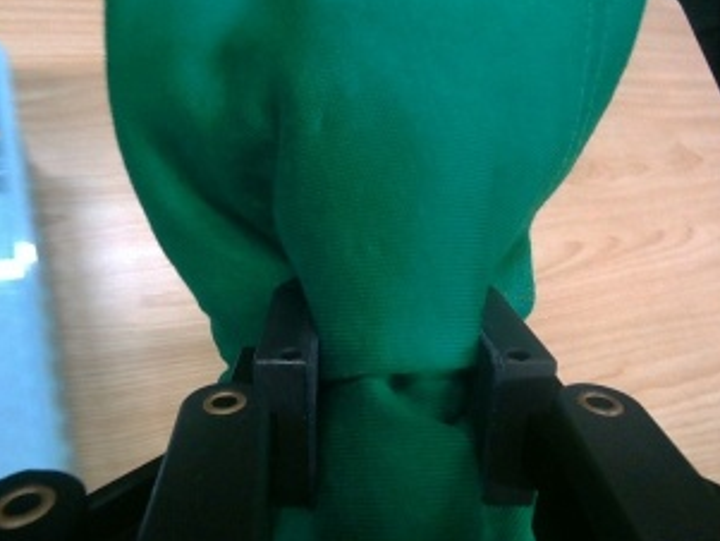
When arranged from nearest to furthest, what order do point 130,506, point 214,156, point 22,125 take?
1. point 130,506
2. point 214,156
3. point 22,125

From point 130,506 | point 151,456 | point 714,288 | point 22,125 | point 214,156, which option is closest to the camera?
point 130,506

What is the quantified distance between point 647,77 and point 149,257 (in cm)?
45.4

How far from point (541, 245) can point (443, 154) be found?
32.5 centimetres

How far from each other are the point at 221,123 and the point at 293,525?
0.064 m

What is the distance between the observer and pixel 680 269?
42.0 centimetres

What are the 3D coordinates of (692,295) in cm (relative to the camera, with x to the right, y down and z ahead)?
(25.8, 2.0, 41.7)

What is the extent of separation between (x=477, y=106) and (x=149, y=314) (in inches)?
9.52

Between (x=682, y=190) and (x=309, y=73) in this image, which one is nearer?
(x=309, y=73)

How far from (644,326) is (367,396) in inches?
14.68

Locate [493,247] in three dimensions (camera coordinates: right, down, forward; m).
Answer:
(0.021, -0.004, 0.085)

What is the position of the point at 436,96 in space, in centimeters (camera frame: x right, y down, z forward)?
(1.1, -2.6, 8.0)

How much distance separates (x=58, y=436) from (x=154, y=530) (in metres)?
0.243

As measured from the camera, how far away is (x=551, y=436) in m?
0.070

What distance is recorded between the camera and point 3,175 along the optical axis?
0.270m

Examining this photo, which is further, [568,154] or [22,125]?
[22,125]

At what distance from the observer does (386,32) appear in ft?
0.256

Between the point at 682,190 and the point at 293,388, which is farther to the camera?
the point at 682,190

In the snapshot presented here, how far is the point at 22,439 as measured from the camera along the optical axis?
240 mm

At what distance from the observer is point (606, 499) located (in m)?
0.055

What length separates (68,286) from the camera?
0.877 feet

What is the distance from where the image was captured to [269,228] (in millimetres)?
93

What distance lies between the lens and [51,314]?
260mm
